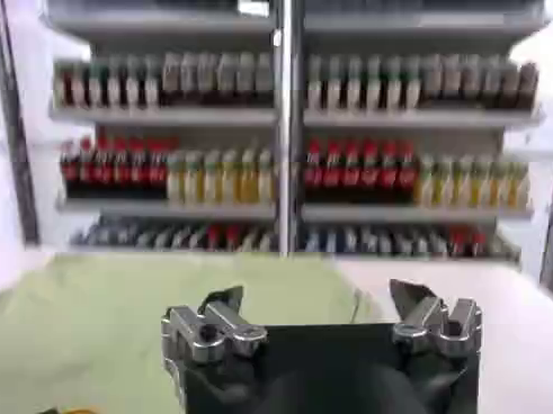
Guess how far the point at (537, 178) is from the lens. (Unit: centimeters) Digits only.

173.5

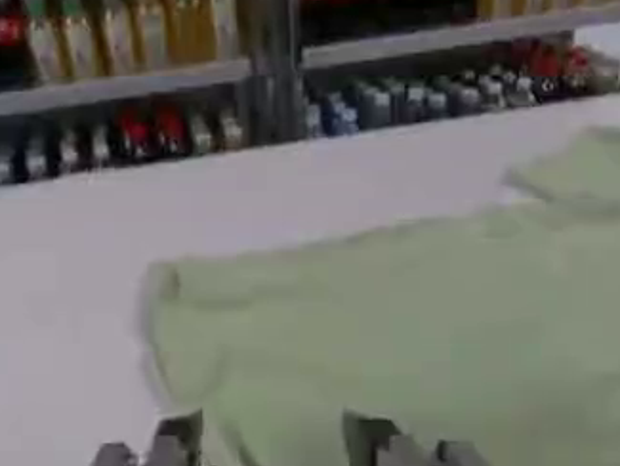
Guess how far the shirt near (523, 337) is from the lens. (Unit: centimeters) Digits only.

37.7

